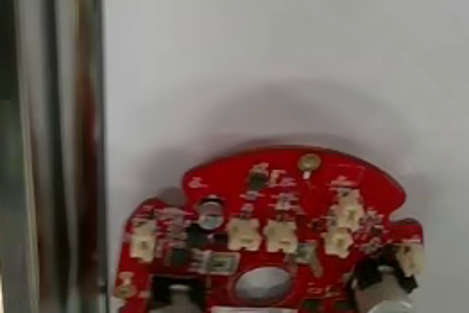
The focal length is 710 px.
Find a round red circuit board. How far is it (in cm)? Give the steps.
Location: (253, 249)
Endpoints: (120, 298), (396, 210)
Span in the image = sqrt((396 - 120)^2 + (298 - 210)^2) = 290 px
True span ≈ 8.7 cm
Depth = focal length * true span / span in the image = 710 * 8.7 / 290 = 21.3 cm
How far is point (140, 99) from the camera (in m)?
0.19
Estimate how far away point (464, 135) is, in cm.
21.4
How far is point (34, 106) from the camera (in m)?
0.17
